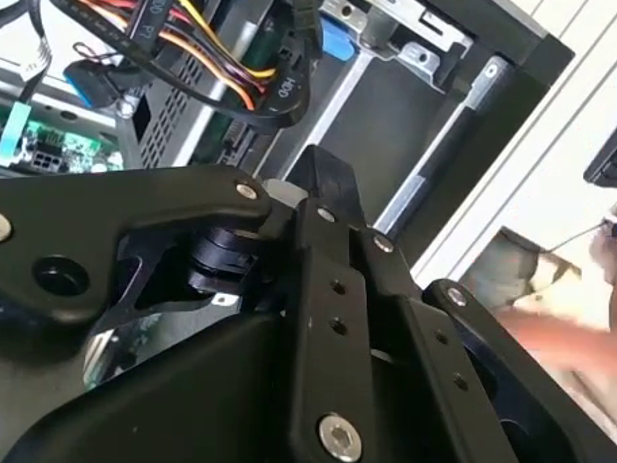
Question: Along the viewing direction, how far away is the point at (206, 456)?
A. 12 cm B. 3 cm C. 6 cm D. 23 cm
Answer: C

Question: The point at (110, 190): less than 4.3 cm from camera?
A. No B. Yes
Answer: A

Question: Camera distance of the point at (165, 293)?
A. 11 cm B. 20 cm C. 36 cm D. 65 cm
Answer: A

Question: If I'm looking through this camera, how far away is the point at (336, 12)?
A. 16 cm B. 10 cm
Answer: A

Question: With the point at (242, 339) as zero, what's the depth of the point at (284, 157)?
A. 12 cm B. 17 cm
Answer: A

Question: Camera-to-point at (547, 286) range?
A. 83 cm B. 45 cm
Answer: A

Question: Judging from the image, how far is the point at (284, 157) from the point at (547, 286)?
A. 74 cm B. 53 cm
Answer: A

